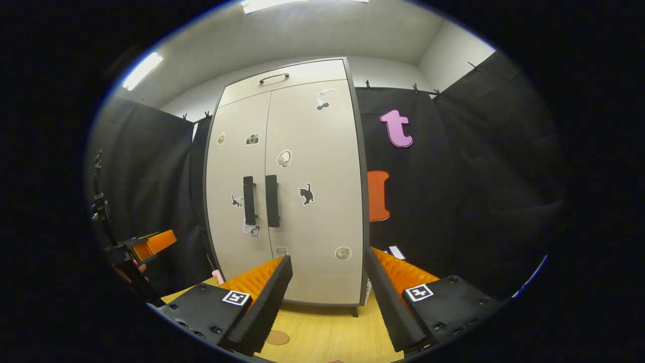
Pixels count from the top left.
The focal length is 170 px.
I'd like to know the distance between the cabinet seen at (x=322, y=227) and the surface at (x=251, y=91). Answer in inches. 24.2 in
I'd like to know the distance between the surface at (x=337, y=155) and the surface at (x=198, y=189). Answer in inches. 41.3 in
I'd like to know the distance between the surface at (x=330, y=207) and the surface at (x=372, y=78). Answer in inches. 48.1 in
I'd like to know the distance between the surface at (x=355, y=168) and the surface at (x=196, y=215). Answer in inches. 45.9 in
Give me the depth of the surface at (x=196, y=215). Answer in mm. 904 mm
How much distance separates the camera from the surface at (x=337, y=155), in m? 0.419 m
